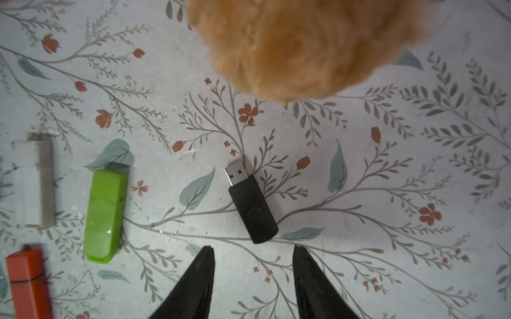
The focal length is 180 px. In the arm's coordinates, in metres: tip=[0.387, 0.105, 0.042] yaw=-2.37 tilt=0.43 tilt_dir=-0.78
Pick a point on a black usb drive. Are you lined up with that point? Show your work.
Black usb drive: at (253, 208)
Going straight down, the gripper lands at: (254, 238)
Gap right in the image: about -0.002 m
Gap up in the image: about 0.018 m
Image right, in the arm's axes = (cos(yaw), sin(yaw)) = (cos(-2.37), sin(-2.37)) = (-0.717, -0.697)
Image up, in the arm's axes = (-sin(yaw), cos(yaw)) = (0.697, -0.717)
Move = gap right * image right + gap up * image up = -0.002 * (-0.717, -0.697) + 0.018 * (0.697, -0.717) = (0.014, -0.012) m
New position = tip + move = (0.387, 0.105) + (0.014, -0.012) = (0.401, 0.093) m
Distance to move = sqrt(0.014^2 + (-0.012)^2) = 0.018 m
Lined up (within 0.02 m)? 0.018 < 0.02, so yes
